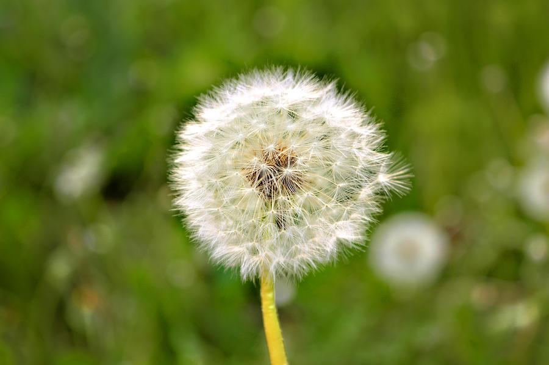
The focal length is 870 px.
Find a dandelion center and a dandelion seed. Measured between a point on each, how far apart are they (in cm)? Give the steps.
Dandelion center: at (275, 172), depth ≈ 20.5 cm
Dandelion seed: at (282, 172), depth ≈ 20.6 cm
Difference in the image plane ≈ 0.2 cm
Depth difference = 20.6 − 20.5 = 0.1 cm
Total distance = √(difference in the image plane² + depth difference²) = √(0.2² + 0.1²) = 0.2 cm
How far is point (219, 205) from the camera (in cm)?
20.7
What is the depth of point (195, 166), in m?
0.212
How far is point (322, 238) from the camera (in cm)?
20.0
